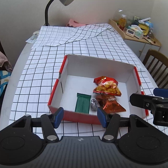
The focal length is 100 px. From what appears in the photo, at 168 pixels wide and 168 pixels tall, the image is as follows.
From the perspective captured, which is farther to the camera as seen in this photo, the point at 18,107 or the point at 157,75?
the point at 157,75

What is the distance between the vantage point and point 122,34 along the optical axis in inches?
28.36

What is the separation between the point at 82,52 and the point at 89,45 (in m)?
0.101

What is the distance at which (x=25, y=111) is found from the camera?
306 mm

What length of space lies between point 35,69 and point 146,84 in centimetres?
58.6

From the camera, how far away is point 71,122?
1.005 feet

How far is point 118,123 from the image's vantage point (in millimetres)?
80

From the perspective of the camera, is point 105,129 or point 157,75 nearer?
point 105,129

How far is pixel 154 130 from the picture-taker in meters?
0.057

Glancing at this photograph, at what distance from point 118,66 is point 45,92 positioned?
1.025ft

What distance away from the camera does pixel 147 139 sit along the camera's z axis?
0.049m

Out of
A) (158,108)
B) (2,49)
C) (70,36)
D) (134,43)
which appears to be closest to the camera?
(158,108)

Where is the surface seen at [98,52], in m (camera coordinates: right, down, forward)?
(0.090, -0.191, 0.570)

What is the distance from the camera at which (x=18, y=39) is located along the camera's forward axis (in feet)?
2.677

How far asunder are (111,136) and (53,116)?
0.071 meters

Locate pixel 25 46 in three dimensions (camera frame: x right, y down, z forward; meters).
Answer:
(-0.424, -0.280, 0.580)

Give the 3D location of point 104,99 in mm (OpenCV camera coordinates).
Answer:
(68, 49, 309)

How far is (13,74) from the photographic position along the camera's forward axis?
407mm

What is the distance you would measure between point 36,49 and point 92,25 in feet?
1.844

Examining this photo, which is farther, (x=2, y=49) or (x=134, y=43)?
(x=2, y=49)

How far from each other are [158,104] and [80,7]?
1017 millimetres

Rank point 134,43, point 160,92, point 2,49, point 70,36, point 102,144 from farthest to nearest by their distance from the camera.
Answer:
point 2,49, point 134,43, point 70,36, point 160,92, point 102,144

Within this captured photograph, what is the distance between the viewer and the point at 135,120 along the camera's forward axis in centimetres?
8.1
